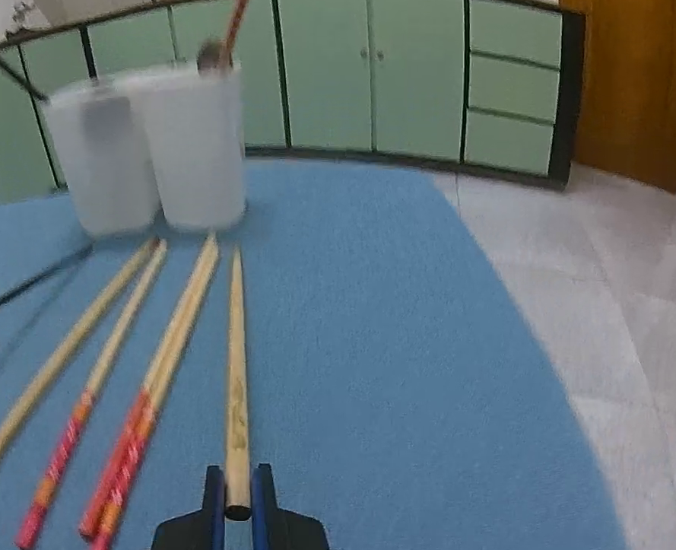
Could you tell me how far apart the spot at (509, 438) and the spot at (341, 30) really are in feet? The vector from the spot at (509, 438) to the spot at (341, 30) has a length of 5.9 feet.
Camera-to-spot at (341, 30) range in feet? The distance from the camera to the spot at (341, 30) is 5.5 feet.
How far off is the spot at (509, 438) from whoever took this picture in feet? The spot at (509, 438) sits 0.6 feet from the camera.
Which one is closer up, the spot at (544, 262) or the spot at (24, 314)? Between the spot at (544, 262) and the spot at (24, 314), the one closer to the camera is the spot at (24, 314).
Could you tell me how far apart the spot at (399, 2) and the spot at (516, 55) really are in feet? The distance separating the spot at (399, 2) and the spot at (516, 55) is roughly 1.6 feet.
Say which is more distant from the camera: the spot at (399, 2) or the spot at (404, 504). Depth comparison of the spot at (399, 2) and the spot at (404, 504): the farther is the spot at (399, 2).
